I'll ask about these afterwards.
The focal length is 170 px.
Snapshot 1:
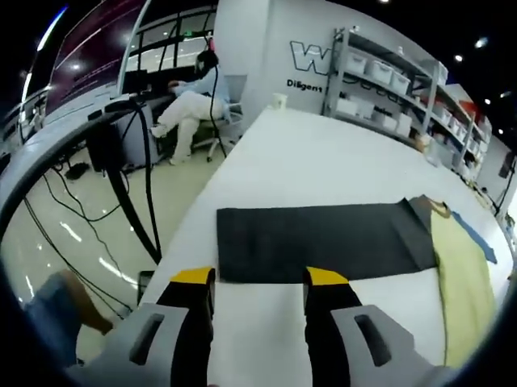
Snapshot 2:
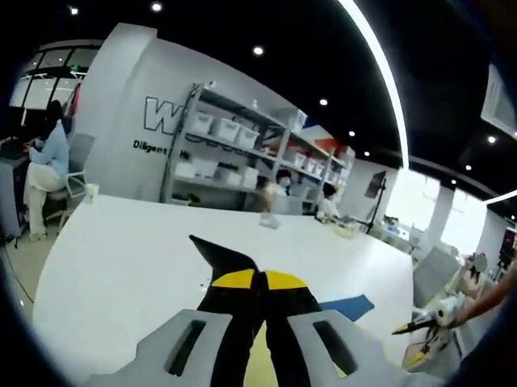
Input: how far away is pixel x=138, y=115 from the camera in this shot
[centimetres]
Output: 170.2
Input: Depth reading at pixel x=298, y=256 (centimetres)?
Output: 75.8
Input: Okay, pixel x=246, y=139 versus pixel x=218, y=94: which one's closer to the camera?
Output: pixel x=218, y=94
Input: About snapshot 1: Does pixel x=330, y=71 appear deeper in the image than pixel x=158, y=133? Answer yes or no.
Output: yes
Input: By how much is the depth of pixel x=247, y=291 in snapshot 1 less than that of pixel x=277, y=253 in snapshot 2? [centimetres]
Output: 61.1
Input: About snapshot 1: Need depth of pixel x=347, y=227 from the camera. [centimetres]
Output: 19.9
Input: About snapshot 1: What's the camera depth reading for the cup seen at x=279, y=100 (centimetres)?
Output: 72.2
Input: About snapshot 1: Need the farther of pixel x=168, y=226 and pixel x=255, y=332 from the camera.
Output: pixel x=168, y=226
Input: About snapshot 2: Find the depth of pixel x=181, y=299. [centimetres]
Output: 31.5
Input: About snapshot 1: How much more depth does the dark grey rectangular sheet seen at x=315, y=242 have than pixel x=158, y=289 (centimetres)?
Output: 6.4
